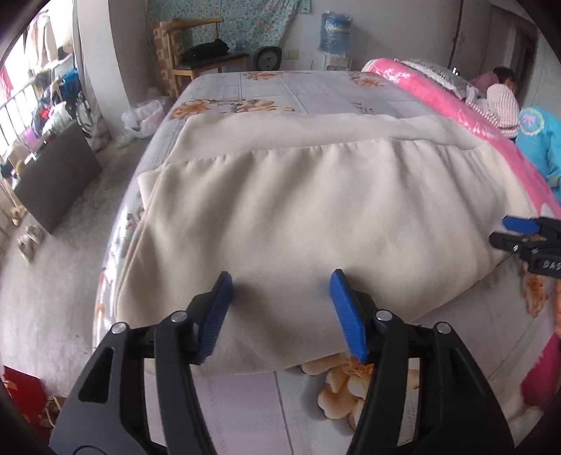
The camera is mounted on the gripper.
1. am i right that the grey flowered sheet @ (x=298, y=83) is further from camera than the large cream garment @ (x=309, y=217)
yes
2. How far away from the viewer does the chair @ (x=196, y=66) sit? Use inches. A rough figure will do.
around 35 in
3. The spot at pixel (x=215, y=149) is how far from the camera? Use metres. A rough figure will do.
around 0.18 m
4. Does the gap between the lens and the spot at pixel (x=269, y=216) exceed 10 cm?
yes
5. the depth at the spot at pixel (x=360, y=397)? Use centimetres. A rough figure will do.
around 10 cm
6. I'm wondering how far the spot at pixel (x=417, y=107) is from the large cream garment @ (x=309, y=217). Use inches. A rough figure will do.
around 17 in
